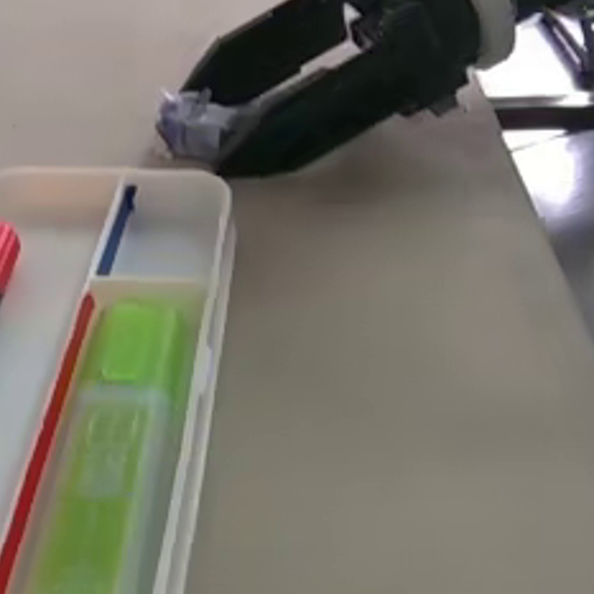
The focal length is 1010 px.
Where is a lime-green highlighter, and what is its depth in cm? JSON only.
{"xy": [93, 574], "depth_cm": 21.6}
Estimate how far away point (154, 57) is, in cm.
43.0
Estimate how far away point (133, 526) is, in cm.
22.7
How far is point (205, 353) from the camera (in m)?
0.270
